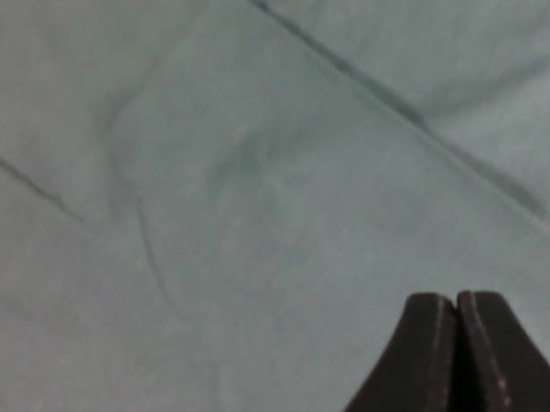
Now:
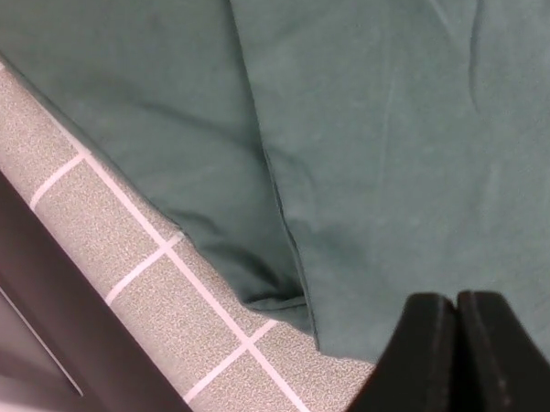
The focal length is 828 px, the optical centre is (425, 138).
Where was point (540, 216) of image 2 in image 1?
[282, 405]
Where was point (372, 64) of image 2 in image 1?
[61, 320]
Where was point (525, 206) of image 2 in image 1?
[264, 401]
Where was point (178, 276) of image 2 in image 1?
out of view
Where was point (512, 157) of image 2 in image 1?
[233, 358]
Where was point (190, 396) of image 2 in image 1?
out of view
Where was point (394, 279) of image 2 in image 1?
out of view
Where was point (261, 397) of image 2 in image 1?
out of view
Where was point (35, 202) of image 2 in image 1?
out of view
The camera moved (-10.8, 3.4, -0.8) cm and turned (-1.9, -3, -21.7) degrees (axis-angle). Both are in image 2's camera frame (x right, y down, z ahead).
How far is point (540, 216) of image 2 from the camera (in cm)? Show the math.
Same point in image 1: (282, 405)
Lens distortion: small
Corrected for the turn = (282, 405) rotated by (1.9, 3, 21.7) degrees = (245, 311)
Parallax in x = 245 - 540 = -295 px
Pixels from centre = 245 - 425 = -180 px
Depth = (focal length * move right - pixels from centre * move ahead) / parallax = (828 * (-10.8) - (-180) * (-0.8)) / (-295) = (-8942.4 - 144) / (-295) = -9086.4 / (-295) = 30.8 cm
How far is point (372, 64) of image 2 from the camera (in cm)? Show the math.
Same point in image 1: (61, 320)
Lens distortion: small
Corrected for the turn = (61, 320) rotated by (1.9, 3, 21.7) degrees = (77, 153)
Parallax in x = 77 - 372 = -295 px
Pixels from centre = 77 - 425 = -348 px
Depth = (focal length * move right - pixels from centre * move ahead) / parallax = (828 * (-10.8) - (-348) * (-0.8)) / (-295) = (-8942.4 - 278.4) / (-295) = -9220.8 / (-295) = 31.3 cm
